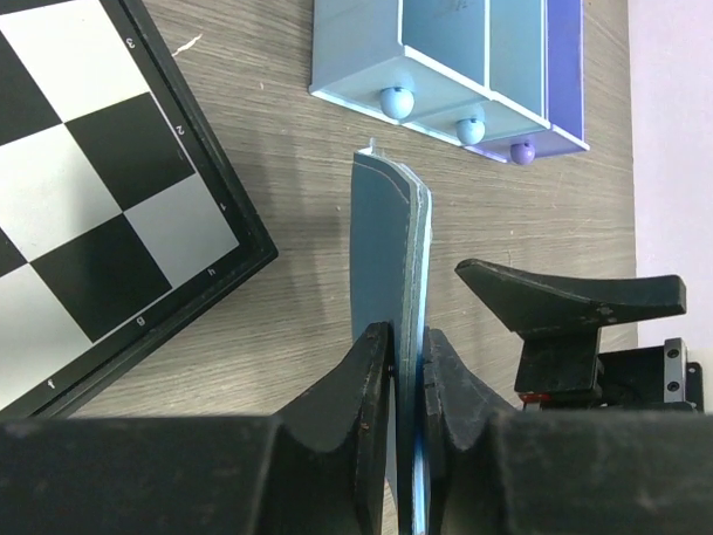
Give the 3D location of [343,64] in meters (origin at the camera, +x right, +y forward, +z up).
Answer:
(-0.006, 0.267, 0.106)

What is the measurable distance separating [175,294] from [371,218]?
103mm

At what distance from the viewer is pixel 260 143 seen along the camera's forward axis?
26.7 cm

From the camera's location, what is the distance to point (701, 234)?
26.01 inches

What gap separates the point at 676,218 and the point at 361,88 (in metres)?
0.610

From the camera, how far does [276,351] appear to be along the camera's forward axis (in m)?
0.271

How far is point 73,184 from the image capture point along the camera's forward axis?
0.189 meters

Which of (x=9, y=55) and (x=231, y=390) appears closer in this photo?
(x=9, y=55)

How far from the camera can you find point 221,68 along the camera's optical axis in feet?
0.830

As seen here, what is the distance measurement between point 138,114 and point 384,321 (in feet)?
0.439

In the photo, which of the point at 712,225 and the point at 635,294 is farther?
the point at 712,225

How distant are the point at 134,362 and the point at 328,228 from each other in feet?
0.432

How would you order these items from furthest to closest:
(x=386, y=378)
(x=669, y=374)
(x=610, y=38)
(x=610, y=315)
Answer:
(x=610, y=38), (x=610, y=315), (x=669, y=374), (x=386, y=378)

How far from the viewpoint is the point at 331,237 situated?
0.299 meters

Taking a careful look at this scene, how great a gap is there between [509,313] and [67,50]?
24.3cm

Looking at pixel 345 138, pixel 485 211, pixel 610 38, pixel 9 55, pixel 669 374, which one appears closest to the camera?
pixel 9 55

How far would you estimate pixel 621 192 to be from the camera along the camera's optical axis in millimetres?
663

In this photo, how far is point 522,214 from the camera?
0.464 metres

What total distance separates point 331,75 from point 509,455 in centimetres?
27.0

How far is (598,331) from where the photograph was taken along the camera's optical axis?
0.282 m

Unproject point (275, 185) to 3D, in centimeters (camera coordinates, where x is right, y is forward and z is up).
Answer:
(-4.2, 27.4, 4.3)

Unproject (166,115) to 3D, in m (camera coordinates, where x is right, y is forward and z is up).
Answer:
(-0.076, 0.213, 0.061)
